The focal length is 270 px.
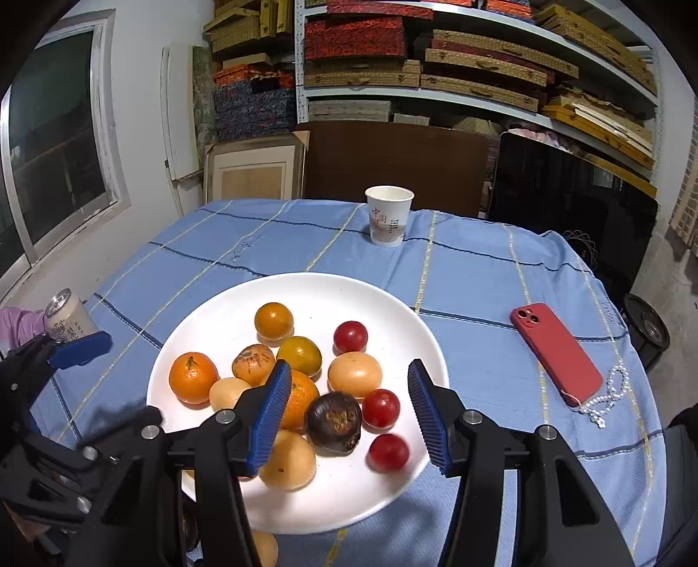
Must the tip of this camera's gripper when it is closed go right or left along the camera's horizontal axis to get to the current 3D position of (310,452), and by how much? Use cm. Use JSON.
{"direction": "left", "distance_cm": 2.7}

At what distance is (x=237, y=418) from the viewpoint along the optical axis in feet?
0.245

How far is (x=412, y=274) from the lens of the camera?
14.24 inches

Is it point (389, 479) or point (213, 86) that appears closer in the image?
point (389, 479)

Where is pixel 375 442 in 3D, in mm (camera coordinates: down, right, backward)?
(96, 16, -159)

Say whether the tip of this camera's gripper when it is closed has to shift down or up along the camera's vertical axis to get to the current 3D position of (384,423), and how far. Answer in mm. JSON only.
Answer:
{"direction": "down", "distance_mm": 53}

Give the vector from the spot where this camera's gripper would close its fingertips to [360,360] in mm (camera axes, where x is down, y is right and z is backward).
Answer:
(13, 7, -79)

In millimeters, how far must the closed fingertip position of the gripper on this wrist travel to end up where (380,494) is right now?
87

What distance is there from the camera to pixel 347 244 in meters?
0.427

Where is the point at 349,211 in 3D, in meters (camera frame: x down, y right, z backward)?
(-0.170, -0.003, -0.515)

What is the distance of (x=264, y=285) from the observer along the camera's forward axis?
0.290m

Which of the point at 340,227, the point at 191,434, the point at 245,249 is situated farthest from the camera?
the point at 340,227

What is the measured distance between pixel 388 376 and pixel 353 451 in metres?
0.076

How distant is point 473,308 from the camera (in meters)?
0.308

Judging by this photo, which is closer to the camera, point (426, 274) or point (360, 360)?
point (360, 360)

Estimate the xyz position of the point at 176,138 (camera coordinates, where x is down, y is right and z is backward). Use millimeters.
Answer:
(-865, -945, -1040)

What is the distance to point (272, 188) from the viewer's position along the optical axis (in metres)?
1.213

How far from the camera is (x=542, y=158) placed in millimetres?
775

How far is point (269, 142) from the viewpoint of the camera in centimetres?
113.3

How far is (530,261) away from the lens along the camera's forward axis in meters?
0.390

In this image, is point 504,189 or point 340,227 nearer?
point 340,227

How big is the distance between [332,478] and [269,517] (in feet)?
0.183

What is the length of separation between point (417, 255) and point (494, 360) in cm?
20.4

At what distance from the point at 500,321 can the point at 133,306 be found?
50.8 cm

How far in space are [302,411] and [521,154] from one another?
3.824 ft

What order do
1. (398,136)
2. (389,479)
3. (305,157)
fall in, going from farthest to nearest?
(305,157)
(398,136)
(389,479)

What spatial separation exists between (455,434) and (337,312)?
223mm
